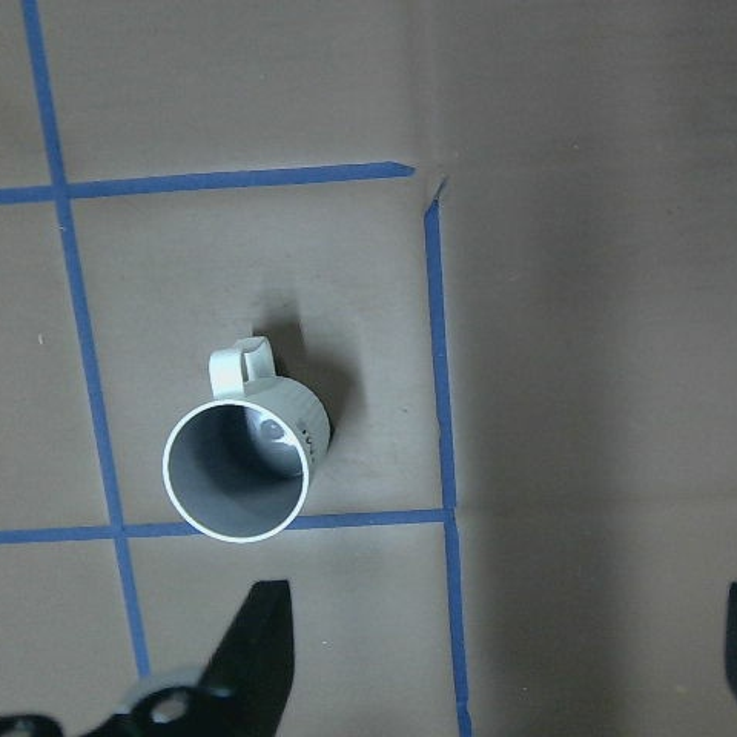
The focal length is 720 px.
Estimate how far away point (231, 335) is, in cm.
48.2
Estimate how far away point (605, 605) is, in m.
0.522
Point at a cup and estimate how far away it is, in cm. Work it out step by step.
Location: (241, 456)
Edges: (204, 531), (283, 379)
Size in the image = sqrt((283 - 204)**2 + (531 - 379)**2) = 171 px
Real size ~ 10.9 cm
Depth = focal length * real size / size in the image = 720 * 10.9 / 171 = 45.9 cm
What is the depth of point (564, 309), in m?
0.475
